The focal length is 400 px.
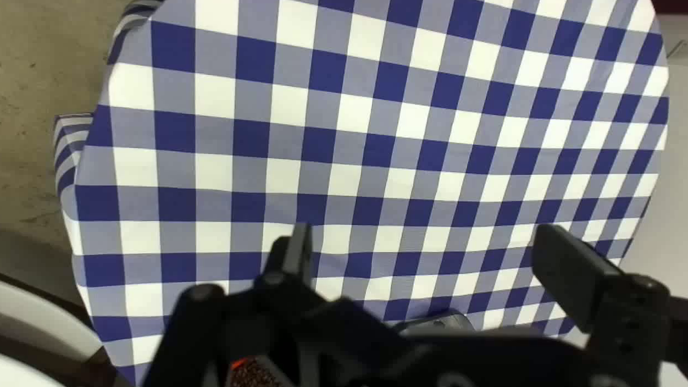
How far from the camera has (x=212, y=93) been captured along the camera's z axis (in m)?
0.44

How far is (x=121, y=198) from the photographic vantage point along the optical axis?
17.86 inches

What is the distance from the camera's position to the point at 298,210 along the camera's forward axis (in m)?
0.53

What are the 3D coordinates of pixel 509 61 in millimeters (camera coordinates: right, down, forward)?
(218, -173, 529)

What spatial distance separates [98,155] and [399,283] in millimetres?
439

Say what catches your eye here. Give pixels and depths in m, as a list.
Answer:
- toaster (440, 323): 0.666 m

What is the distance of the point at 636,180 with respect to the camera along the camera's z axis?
2.294 ft

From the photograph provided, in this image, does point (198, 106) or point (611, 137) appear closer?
point (198, 106)

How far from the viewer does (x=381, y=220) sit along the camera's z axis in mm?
570

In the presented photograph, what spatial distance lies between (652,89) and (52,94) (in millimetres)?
1434

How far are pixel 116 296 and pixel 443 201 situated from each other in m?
0.45

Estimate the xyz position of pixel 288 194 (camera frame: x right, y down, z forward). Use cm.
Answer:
(-7.1, 0.2, 51.2)

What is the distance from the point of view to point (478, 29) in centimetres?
49.7

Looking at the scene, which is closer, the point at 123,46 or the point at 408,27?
the point at 123,46

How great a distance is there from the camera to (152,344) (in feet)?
1.78

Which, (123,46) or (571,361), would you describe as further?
(123,46)

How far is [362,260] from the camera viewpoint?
589 millimetres

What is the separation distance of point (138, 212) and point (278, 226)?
16.4 centimetres
